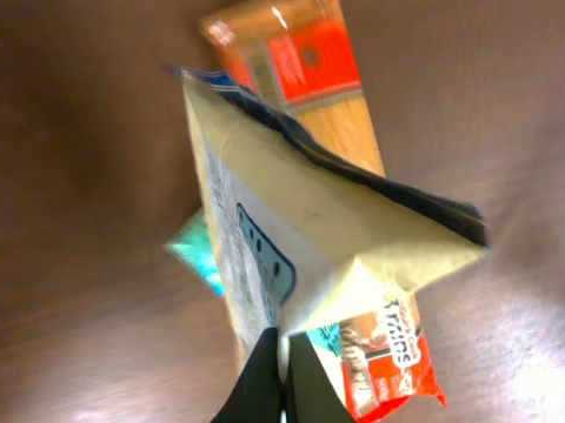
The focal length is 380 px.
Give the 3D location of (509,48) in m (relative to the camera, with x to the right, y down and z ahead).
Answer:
(0.181, -0.130, 0.300)

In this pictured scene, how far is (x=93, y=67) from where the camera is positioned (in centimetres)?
29.8

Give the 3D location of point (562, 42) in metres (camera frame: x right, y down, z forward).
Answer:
(0.224, -0.135, 0.300)

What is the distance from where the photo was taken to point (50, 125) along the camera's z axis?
30.2cm

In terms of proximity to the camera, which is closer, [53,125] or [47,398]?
[53,125]

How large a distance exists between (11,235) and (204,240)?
16.6cm

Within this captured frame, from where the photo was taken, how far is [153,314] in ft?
1.05

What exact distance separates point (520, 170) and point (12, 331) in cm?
44.4

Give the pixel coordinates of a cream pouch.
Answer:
[310, 229]

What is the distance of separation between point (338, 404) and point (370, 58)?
289 mm

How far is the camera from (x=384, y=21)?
0.30m

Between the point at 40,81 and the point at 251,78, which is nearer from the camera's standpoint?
the point at 251,78

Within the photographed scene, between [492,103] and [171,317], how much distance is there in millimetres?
317

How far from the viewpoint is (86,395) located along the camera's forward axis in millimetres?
327

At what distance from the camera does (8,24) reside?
0.29 m

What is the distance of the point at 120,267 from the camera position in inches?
12.43

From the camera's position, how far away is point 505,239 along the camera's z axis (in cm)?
31.6
